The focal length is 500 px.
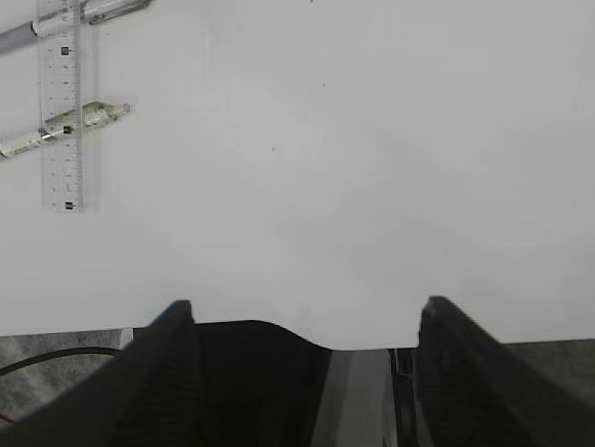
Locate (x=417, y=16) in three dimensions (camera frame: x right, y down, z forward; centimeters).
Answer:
(7.1, -12.2, 29.3)

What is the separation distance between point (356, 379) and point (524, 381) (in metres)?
0.857

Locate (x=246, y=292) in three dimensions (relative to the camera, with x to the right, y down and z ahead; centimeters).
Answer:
(-3.4, 4.6, 34.1)

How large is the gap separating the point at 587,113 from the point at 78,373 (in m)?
1.422

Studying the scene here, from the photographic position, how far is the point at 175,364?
10.2 cm

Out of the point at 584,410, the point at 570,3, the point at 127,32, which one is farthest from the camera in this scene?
the point at 127,32

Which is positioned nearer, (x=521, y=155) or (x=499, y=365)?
(x=499, y=365)

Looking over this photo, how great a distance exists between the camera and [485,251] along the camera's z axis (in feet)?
1.008

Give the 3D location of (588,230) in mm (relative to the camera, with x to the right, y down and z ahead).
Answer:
(171, 4, 294)

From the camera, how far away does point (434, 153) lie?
304 millimetres

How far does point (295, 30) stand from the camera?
30.8 centimetres

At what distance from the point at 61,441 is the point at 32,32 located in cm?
33.5

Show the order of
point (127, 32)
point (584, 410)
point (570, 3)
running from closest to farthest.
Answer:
point (584, 410) → point (570, 3) → point (127, 32)

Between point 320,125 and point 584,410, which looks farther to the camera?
point 320,125

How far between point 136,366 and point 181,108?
26.4cm

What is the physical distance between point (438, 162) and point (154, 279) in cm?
20.6

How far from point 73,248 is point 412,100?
25.2cm

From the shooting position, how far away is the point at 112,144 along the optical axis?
0.342 metres

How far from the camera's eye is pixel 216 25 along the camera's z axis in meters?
0.316

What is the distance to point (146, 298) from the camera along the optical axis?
0.356m

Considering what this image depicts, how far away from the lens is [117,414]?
7.6 cm

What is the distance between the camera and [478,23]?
11.31 inches
